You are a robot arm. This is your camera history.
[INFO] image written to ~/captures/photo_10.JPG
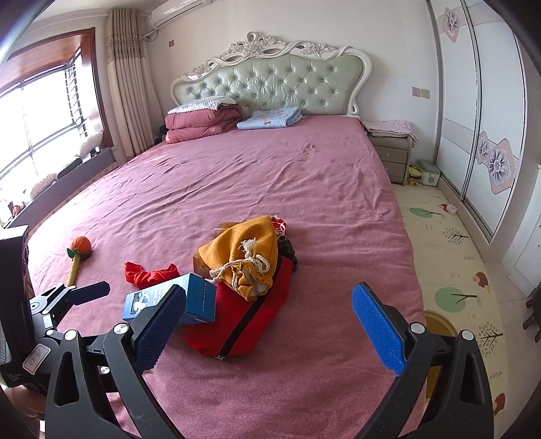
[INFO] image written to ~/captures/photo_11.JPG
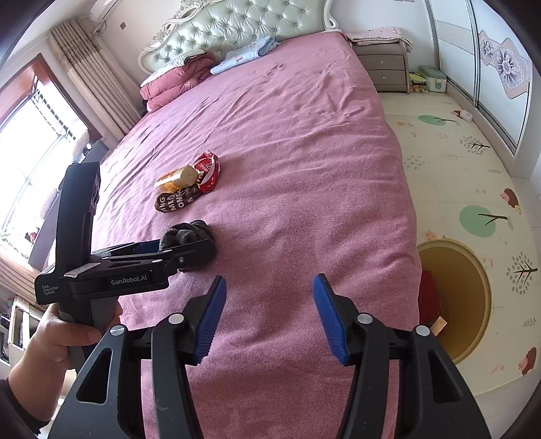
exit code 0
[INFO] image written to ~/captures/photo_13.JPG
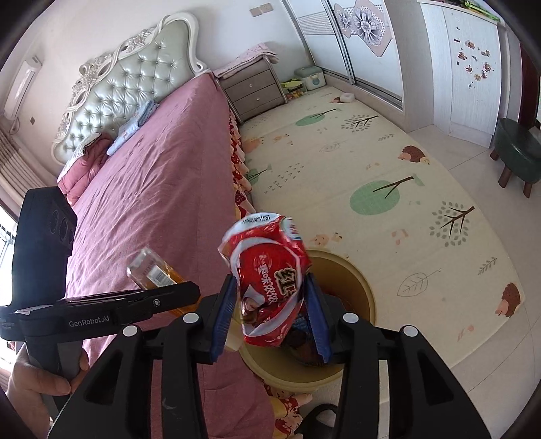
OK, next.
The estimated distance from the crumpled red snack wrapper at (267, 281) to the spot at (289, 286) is 0.013 metres.
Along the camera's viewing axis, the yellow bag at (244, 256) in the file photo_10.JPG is 0.273 metres out.
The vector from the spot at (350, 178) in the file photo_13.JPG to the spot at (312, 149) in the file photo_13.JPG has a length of 0.305 metres.
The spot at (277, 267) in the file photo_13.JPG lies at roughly 0.114 metres from the camera.
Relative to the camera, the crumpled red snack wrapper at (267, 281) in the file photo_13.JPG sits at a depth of 0.113 metres.
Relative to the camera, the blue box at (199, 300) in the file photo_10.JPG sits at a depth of 0.211 metres.
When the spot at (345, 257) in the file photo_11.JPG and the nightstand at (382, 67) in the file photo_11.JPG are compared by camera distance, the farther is the nightstand at (382, 67) in the file photo_11.JPG.
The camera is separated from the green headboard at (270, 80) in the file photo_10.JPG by 1.609 metres.
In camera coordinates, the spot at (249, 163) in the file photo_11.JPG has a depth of 0.311 metres.
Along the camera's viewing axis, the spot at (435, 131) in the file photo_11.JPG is 0.821 metres out.
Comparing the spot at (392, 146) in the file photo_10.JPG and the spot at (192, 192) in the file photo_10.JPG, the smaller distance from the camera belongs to the spot at (192, 192) in the file photo_10.JPG.
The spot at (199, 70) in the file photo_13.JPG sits 1.301 metres from the camera.
